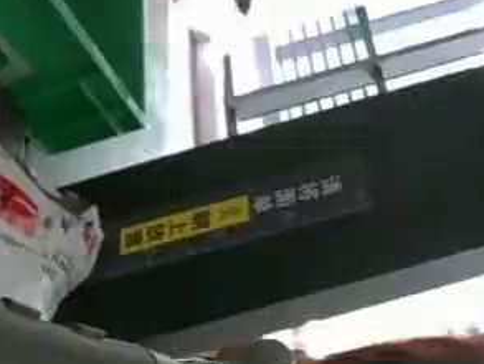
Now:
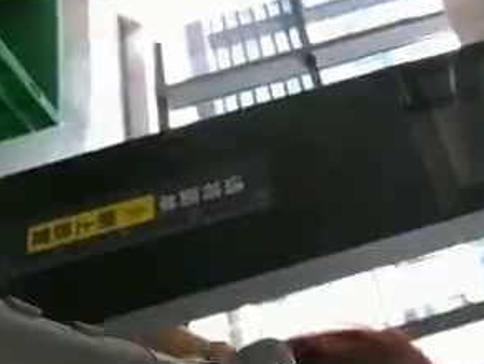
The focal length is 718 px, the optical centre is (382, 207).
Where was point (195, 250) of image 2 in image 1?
[292, 253]
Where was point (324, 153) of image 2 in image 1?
[425, 152]
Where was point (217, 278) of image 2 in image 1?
[314, 283]
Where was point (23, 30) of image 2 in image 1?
[113, 36]
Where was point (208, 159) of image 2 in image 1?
[305, 159]
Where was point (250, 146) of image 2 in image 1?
[347, 146]
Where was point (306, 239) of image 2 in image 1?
[408, 242]
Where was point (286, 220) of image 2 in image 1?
[387, 223]
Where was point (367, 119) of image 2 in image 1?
[470, 118]
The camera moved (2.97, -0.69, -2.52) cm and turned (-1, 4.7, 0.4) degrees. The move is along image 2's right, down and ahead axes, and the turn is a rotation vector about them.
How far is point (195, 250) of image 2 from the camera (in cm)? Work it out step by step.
In image 1: (292, 253)
Lens distortion: small
Corrected for the turn = (292, 253) rotated by (1, -4.7, -0.4) degrees = (232, 242)
Shift in x = 232 - 195 = 37 px
Pixels from centre = 232 - 382 = -150 px
Depth = (focal length * move right - pixels from centre * move ahead) / shift = (718 * 2.97 - (-150) * (-2.52)) / 37 = (2132.46 - 378) / 37 = 1754.46 / 37 = 47.4 cm
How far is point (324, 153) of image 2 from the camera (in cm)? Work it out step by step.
In image 1: (425, 152)
Lens distortion: small
Corrected for the turn = (425, 152) rotated by (1, -4.7, -0.4) degrees = (366, 139)
Shift in x = 366 - 324 = 42 px
Pixels from centre = 366 - 382 = -16 px
Depth = (focal length * move right - pixels from centre * move ahead) / shift = (718 * 2.97 - (-16) * (-2.52)) / 42 = (2132.46 - 40.32) / 42 = 2092.14 / 42 = 49.8 cm
